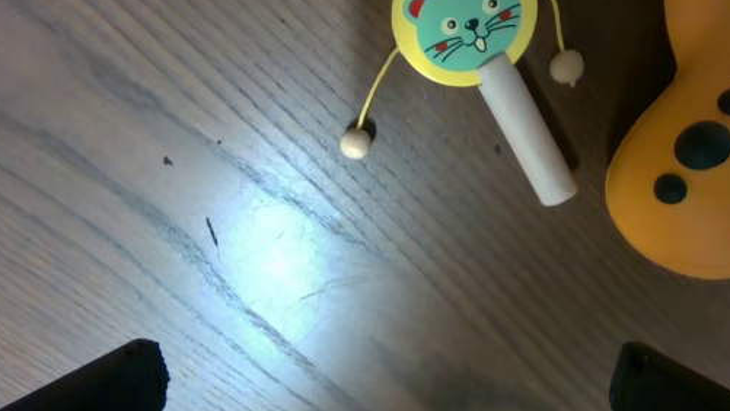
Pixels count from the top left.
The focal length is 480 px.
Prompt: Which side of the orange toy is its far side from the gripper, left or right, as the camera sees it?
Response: right

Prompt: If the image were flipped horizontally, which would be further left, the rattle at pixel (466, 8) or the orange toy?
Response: the orange toy

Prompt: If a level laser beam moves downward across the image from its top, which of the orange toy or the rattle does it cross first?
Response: the rattle

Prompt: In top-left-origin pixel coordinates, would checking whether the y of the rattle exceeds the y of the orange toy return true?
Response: no

